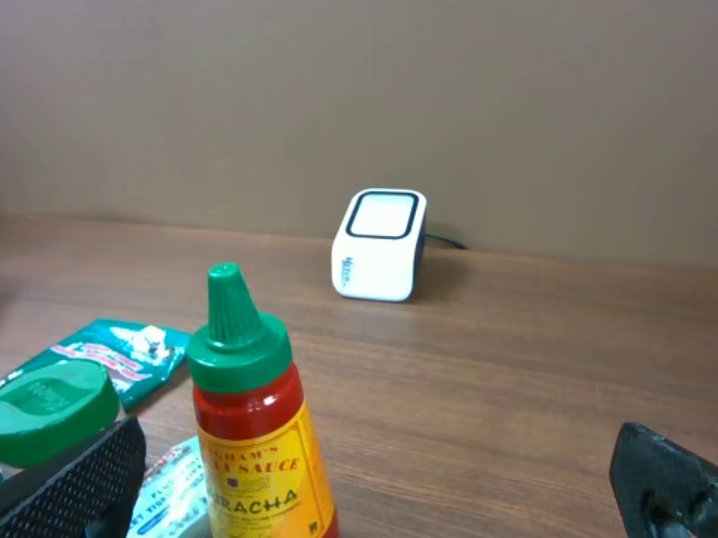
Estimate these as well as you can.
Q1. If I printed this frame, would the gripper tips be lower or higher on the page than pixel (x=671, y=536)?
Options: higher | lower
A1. higher

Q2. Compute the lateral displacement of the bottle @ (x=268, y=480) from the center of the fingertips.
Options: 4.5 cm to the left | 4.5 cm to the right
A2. 4.5 cm to the left

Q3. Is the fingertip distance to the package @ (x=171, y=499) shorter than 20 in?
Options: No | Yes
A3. Yes

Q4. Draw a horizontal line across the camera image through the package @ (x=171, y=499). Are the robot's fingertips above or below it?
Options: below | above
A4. above

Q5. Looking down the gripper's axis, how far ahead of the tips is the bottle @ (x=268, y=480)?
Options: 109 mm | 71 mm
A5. 71 mm

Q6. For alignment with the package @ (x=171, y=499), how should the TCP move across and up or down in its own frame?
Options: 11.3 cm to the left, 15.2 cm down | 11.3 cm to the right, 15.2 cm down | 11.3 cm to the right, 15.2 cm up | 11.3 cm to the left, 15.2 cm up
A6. 11.3 cm to the left, 15.2 cm down

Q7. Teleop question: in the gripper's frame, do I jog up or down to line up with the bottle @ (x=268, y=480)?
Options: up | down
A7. down

